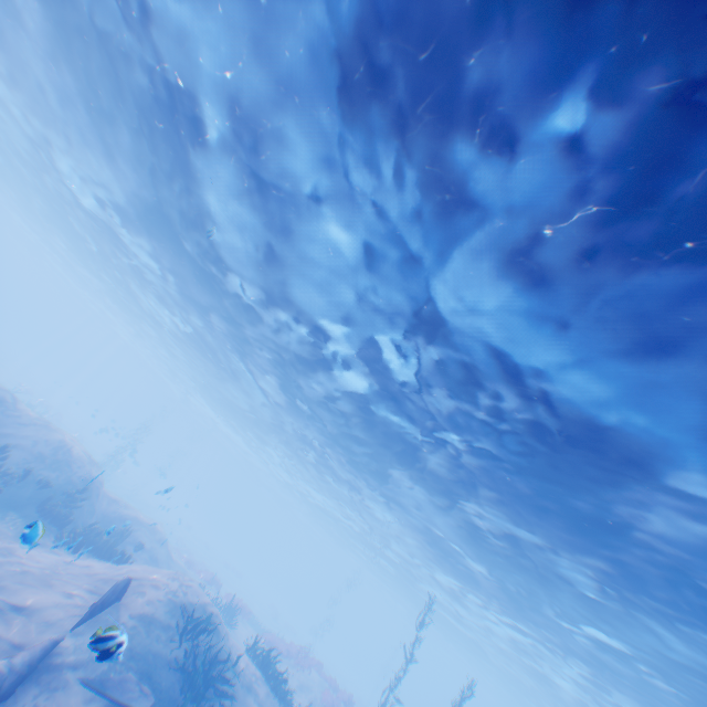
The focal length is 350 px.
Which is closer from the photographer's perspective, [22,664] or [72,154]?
[22,664]

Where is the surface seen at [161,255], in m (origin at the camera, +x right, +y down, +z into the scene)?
(-11.40, -5.82, 21.03)

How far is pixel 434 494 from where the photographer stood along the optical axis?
59.7 feet

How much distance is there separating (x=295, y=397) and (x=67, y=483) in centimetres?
1159

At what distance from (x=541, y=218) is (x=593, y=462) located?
693 cm

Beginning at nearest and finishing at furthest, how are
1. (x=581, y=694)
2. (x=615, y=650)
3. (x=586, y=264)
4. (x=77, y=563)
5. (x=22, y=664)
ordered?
(x=586, y=264)
(x=22, y=664)
(x=77, y=563)
(x=615, y=650)
(x=581, y=694)

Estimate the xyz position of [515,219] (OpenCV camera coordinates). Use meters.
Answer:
(3.06, -2.53, 6.68)

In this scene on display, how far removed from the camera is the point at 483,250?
751 cm

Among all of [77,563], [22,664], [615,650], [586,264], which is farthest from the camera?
[615,650]

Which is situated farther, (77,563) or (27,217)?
(27,217)

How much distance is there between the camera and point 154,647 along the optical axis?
10.1 m

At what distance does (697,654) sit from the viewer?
40.6ft

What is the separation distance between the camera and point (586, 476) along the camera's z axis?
10.1 meters

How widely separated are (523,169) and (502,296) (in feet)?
8.89

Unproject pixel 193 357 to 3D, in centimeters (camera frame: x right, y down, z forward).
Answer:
(-1573, 38, 3484)

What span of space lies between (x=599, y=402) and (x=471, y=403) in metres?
3.69

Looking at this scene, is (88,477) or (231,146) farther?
(88,477)

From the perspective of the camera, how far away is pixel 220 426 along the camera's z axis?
193ft

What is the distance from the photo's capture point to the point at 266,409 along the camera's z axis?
96.9 feet

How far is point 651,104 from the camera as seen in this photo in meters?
4.63

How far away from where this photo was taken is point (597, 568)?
1288 cm

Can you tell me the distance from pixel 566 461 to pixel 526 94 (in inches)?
363

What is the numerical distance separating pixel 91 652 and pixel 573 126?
48.6 feet
